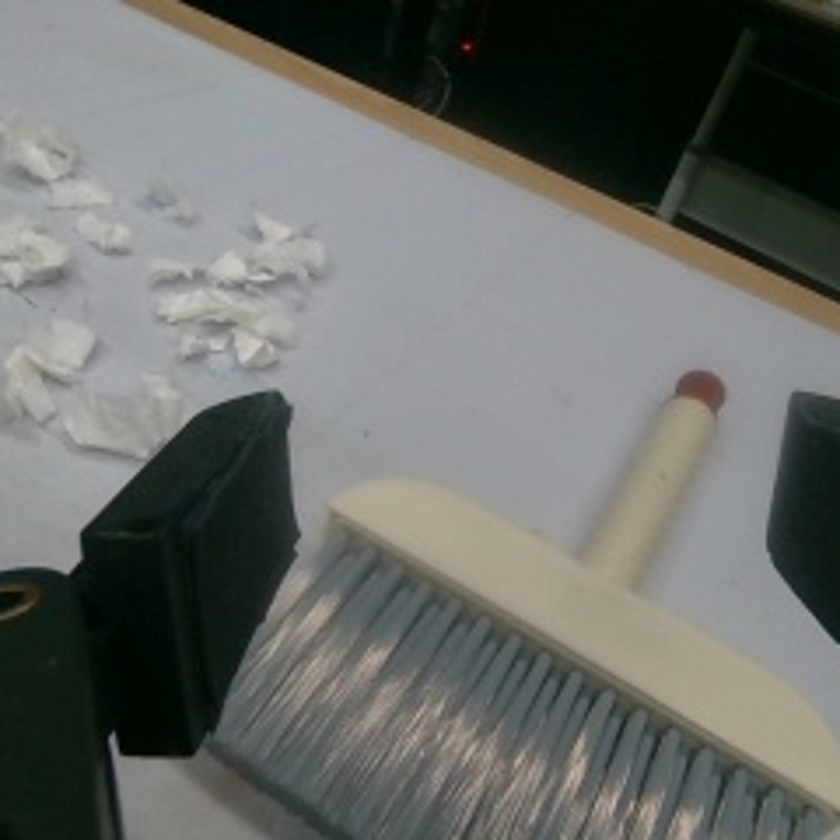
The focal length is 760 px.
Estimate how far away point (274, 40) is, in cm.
150.9
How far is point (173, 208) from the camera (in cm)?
36.1
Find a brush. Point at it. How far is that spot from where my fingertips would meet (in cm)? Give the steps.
Where the fingertips would meet: at (531, 464), depth ≈ 11.2 cm
Brush: at (474, 698), depth ≈ 21.1 cm
Forward = object depth - fingertip depth = 21.1 - 11.2 = 9.9 cm
Right of the fingertips ≈ -0.8 cm
Down from the fingertips ≈ 7.1 cm
Straight-line distance = √(forward² + right² + down²) = √(9.9² + (-0.8)² + 7.1²) = 12.2 cm
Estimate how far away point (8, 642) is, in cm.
6.1
